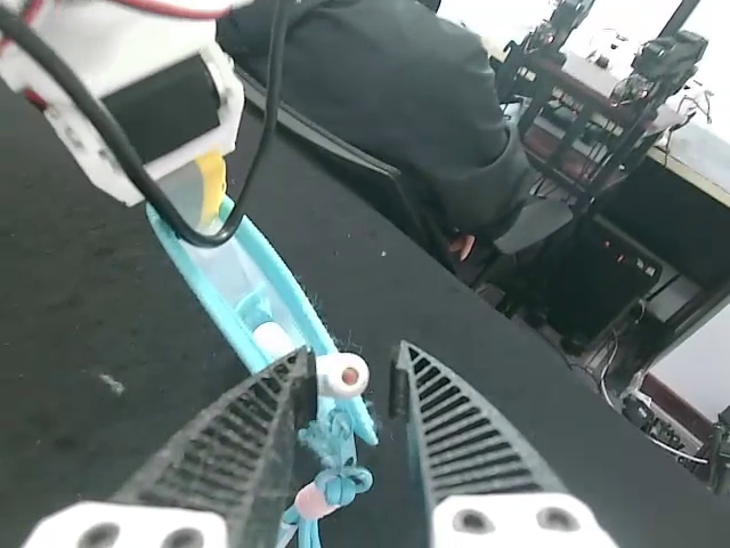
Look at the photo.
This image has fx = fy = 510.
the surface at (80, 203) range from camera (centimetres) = 41
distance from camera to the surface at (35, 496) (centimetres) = 27
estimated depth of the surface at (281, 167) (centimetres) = 55
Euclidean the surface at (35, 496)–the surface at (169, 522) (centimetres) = 26
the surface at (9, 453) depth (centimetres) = 28
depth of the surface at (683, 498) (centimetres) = 42
